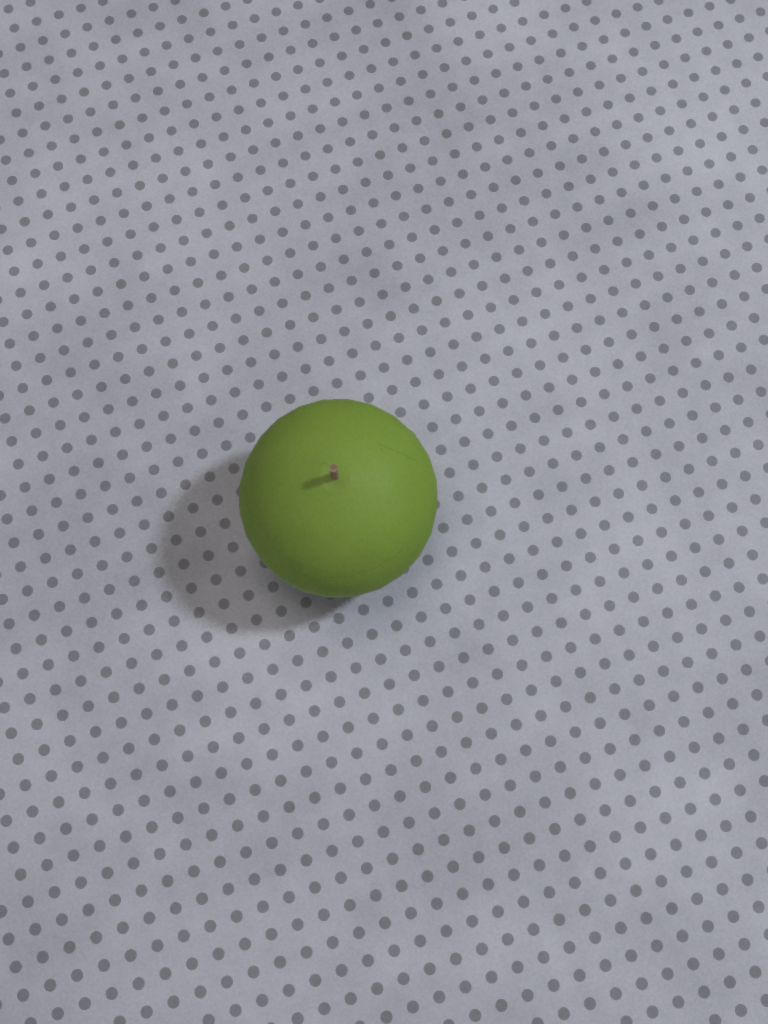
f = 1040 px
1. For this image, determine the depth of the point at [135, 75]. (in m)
0.415 metres
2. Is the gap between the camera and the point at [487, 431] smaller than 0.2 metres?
No
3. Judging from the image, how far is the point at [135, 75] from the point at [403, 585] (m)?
0.231 metres
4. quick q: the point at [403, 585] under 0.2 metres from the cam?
No
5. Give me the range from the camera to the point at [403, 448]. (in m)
0.329 metres
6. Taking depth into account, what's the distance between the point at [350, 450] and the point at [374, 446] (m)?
0.008 metres
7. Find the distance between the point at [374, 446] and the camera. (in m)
0.323 metres
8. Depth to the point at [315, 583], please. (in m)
0.331 metres
